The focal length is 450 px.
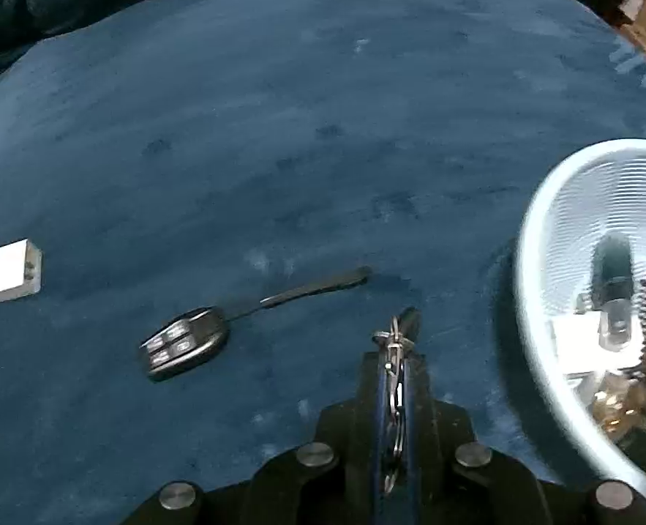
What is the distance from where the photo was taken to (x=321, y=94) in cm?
40.9

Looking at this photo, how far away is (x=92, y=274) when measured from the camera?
32.1cm

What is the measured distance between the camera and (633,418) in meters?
0.191

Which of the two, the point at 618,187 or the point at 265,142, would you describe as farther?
the point at 265,142

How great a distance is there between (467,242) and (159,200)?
24.4 cm

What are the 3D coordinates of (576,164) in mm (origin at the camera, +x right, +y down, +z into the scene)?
(155, -62, 244)

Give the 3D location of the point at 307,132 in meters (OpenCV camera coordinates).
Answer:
(-0.015, -0.111, 0.380)

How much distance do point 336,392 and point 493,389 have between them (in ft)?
0.308

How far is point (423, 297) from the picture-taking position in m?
0.287

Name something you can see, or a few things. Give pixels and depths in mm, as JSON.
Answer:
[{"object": "basket", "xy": [644, 176], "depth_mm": 264}, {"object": "key fob", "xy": [183, 345], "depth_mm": 274}, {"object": "blue blanket", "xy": [271, 118], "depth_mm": 394}, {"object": "white charger", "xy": [12, 272], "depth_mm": 298}]

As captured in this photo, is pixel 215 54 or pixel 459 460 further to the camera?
pixel 215 54

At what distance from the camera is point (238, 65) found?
1.467 ft

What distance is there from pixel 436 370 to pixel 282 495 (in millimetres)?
210

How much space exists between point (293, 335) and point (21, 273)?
225mm

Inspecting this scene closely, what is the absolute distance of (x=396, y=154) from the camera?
35.8 cm

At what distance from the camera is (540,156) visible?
34.9 centimetres

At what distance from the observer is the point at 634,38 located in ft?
3.811

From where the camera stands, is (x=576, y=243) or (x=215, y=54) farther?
(x=215, y=54)
